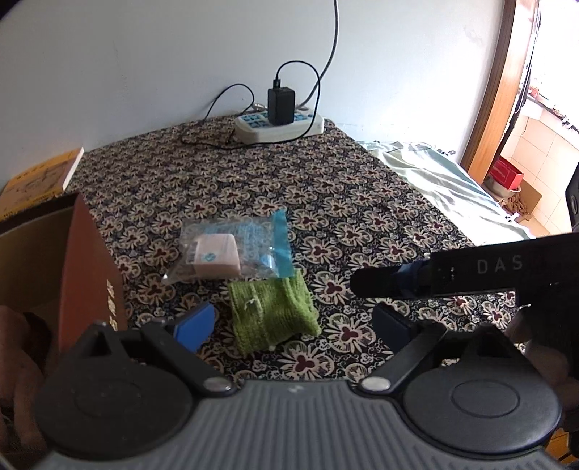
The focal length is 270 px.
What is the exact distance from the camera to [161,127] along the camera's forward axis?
1.738ft

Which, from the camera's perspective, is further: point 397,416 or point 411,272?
point 411,272

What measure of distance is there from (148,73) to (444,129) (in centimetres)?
110.4

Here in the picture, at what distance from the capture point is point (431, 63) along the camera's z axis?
708 mm

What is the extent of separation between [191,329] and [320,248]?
0.667ft

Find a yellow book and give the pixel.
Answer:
(39, 177)

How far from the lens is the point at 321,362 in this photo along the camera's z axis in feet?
0.671

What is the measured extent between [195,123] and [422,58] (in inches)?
29.72

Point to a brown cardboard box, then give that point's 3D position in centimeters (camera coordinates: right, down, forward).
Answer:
(90, 271), at (-15.7, 2.3, 15.9)

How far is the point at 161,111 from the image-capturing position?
50.4 cm

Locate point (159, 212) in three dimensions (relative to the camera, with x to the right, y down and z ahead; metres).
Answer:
(-0.183, -0.037, 0.322)

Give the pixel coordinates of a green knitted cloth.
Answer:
(273, 314)

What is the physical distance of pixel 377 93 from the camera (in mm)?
727

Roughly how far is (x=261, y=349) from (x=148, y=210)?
0.245 metres

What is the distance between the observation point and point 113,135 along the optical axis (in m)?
0.477

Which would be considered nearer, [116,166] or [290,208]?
[290,208]

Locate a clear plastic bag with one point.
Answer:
(231, 253)

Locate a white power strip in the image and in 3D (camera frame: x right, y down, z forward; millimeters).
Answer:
[280,130], at (-32, -200, 458)

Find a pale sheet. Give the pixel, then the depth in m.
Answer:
(445, 180), 0.675 m

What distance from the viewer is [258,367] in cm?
19.8

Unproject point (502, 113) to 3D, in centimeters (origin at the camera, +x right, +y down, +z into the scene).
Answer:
(106.6, -66.8, 98.7)

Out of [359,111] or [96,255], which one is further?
[359,111]

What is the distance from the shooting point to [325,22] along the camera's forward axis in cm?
50.8
